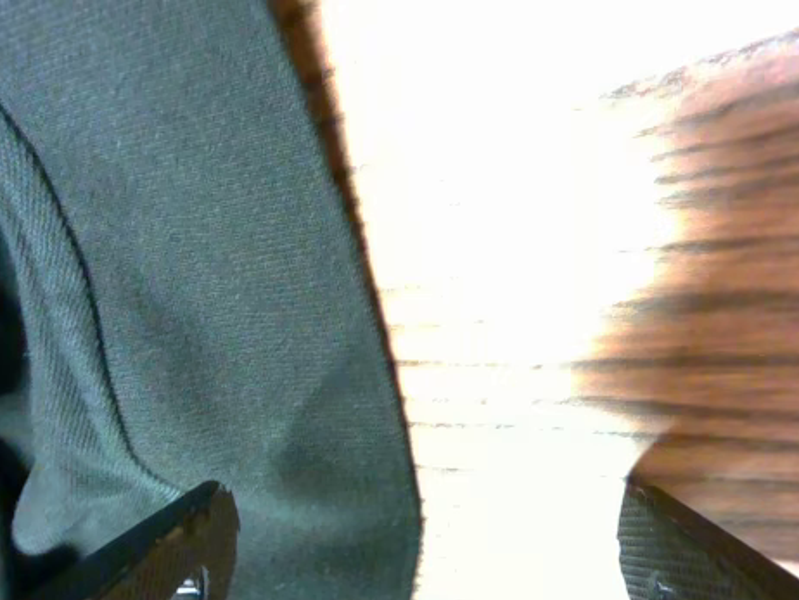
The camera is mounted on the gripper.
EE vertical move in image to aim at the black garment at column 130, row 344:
up
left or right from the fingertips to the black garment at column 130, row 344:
left
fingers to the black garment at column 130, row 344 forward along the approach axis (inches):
1.2
